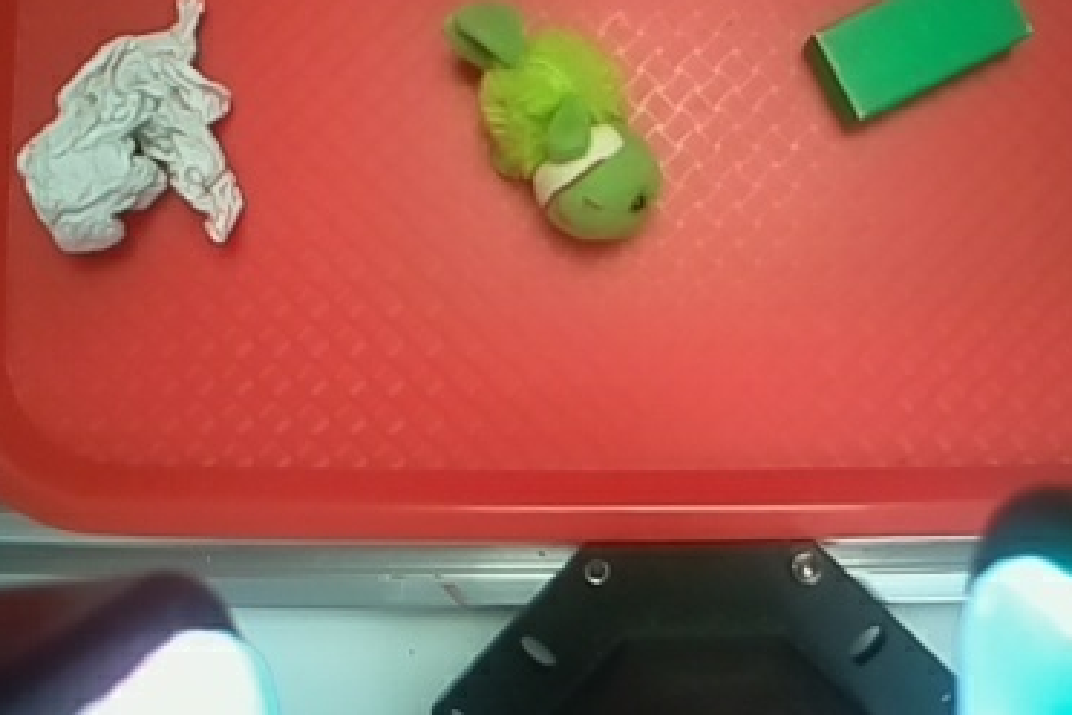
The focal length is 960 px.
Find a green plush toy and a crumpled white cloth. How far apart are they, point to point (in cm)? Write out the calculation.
Green plush toy: pixel (557, 125), depth ≈ 26.0 cm
Crumpled white cloth: pixel (125, 134), depth ≈ 27.9 cm
Difference in the image plane ≈ 13.1 cm
Depth difference = 27.9 - 26.0 = 1.9 cm
Total distance = √(difference in the image plane² + depth difference²) = √(13.1² + 1.9²) = 13.2 cm
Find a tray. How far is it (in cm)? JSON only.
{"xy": [618, 491], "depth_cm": 27.8}
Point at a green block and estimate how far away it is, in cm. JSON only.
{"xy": [917, 36], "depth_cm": 28.5}
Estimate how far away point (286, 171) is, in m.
0.29
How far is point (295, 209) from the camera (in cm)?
28.8
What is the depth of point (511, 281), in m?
0.29
